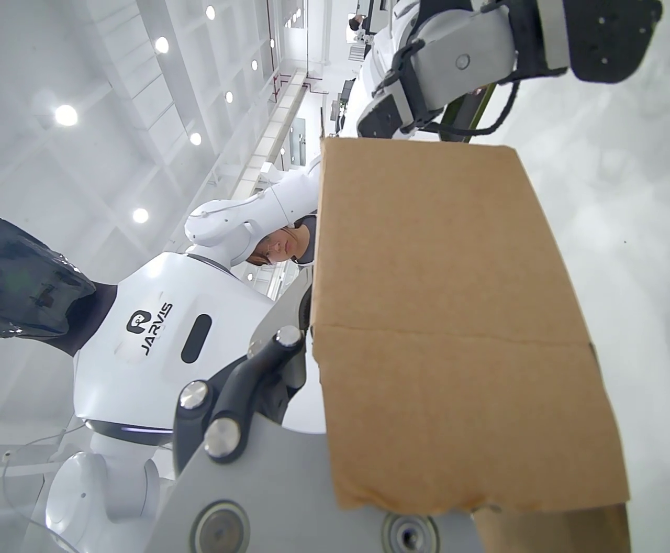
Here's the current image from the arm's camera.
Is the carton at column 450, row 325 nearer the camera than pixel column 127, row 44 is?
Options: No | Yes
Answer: Yes
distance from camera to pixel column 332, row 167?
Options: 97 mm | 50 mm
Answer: 97 mm
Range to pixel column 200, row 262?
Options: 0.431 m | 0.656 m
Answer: 0.431 m
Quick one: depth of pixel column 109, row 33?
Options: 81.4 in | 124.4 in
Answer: 124.4 in
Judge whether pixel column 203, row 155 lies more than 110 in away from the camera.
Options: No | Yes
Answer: Yes
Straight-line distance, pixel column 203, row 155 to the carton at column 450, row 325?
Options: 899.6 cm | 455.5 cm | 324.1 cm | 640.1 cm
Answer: 640.1 cm
